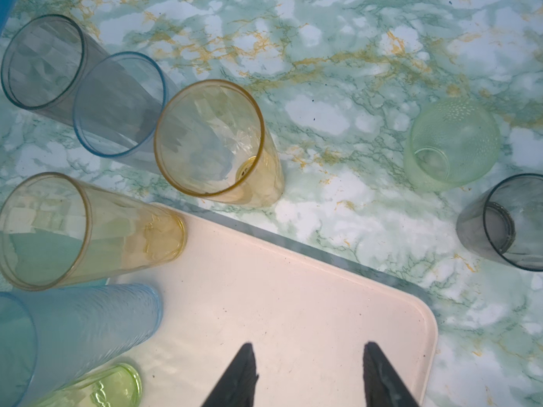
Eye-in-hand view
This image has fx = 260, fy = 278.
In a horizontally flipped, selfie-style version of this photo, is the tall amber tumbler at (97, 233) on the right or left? right
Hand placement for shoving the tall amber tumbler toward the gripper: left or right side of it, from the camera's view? left
